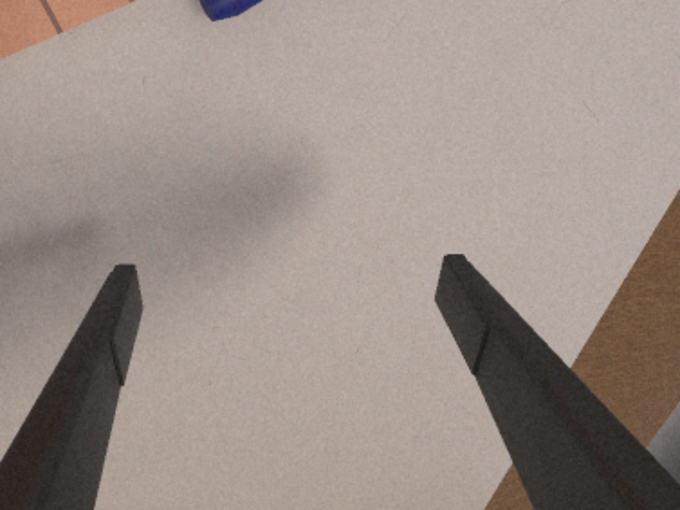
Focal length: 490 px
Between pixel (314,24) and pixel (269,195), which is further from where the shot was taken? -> pixel (269,195)
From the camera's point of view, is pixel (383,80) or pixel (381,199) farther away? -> pixel (381,199)
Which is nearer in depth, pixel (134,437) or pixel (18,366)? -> pixel (18,366)
